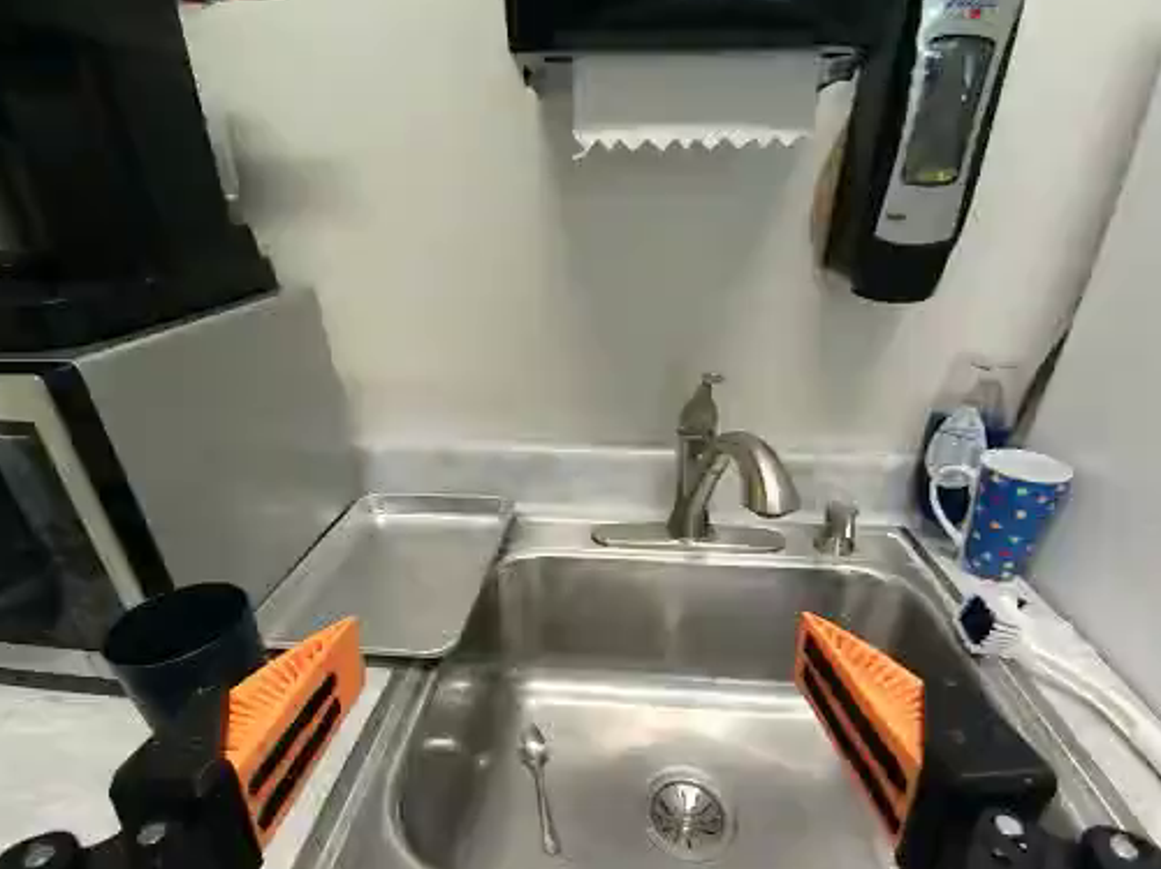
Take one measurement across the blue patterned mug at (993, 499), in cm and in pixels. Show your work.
Actual size ~ 13.0 cm
Edges: (963, 561), (1016, 453)
Size in the image = sqrt((1016 - 963)**2 + (561 - 453)**2) = 120 px
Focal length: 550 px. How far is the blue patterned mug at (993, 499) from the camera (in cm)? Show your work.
Distance = focal length * actual size / size in the image = 550 * 13.0 / 120 = 59.6 cm
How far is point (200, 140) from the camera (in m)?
0.48
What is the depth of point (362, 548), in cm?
70.7
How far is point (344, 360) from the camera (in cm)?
73.6
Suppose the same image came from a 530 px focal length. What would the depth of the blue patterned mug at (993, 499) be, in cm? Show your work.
Distance = focal length * actual size / size in the image = 530 * 13.0 / 120 = 57.4 cm
